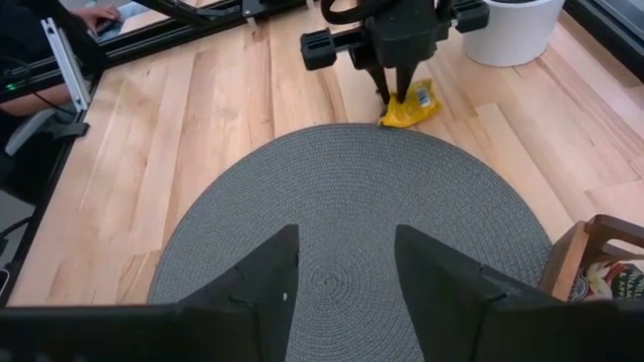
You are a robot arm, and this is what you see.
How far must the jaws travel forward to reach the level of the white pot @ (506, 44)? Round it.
~28 cm
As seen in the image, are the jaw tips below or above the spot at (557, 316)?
above
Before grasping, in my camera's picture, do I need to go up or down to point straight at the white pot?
up
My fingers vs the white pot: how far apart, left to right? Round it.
right: 19 cm
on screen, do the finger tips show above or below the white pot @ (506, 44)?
below
